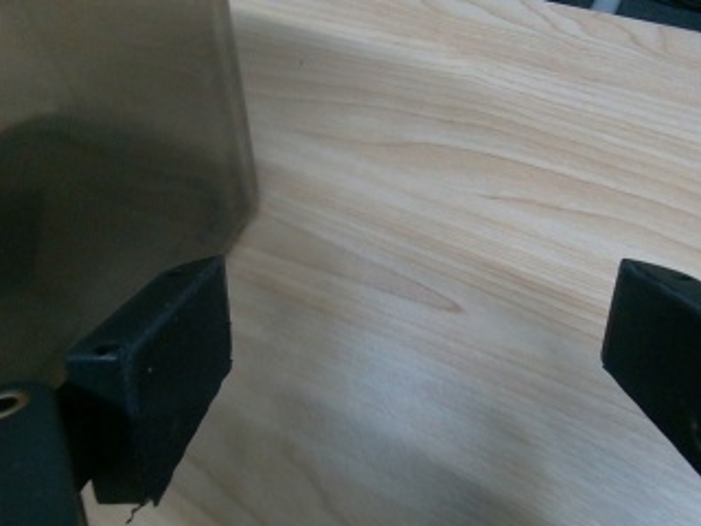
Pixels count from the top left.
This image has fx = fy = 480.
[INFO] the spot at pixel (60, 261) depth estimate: 6 in
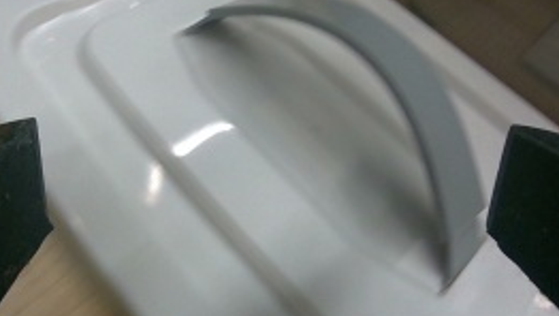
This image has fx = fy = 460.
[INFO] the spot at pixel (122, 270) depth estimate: 5 in
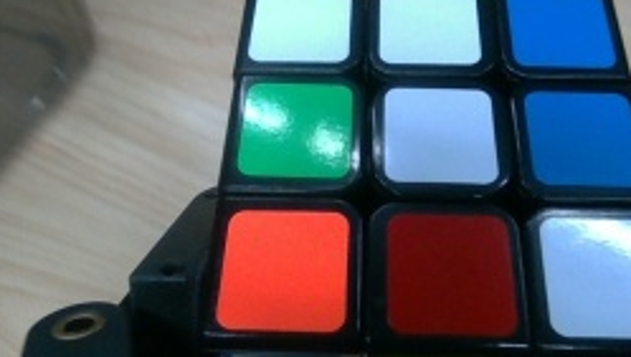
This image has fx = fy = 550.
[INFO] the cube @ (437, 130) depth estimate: 3 in
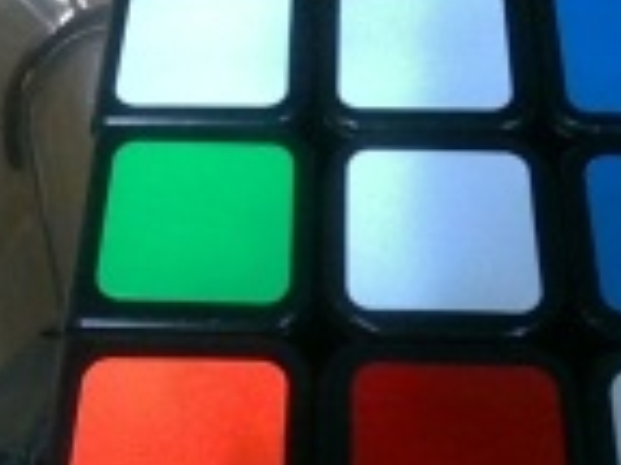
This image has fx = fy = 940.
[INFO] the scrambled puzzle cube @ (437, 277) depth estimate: 3 in
